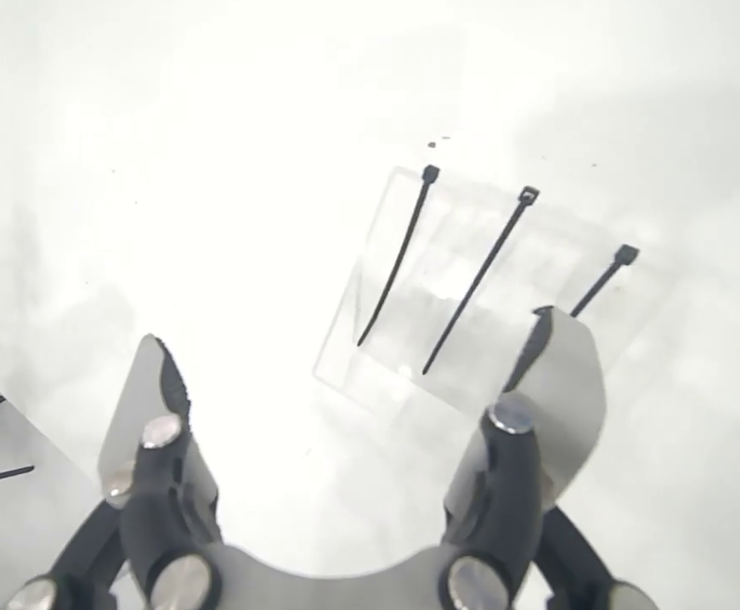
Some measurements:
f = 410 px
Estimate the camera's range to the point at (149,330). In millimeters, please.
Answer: 264 millimeters
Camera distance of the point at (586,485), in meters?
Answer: 0.166 meters
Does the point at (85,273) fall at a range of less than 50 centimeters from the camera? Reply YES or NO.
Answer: YES
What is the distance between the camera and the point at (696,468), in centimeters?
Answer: 15.0 centimeters
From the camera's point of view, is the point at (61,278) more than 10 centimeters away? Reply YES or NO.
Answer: YES
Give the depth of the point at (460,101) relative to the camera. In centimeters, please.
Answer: 16.0 centimeters
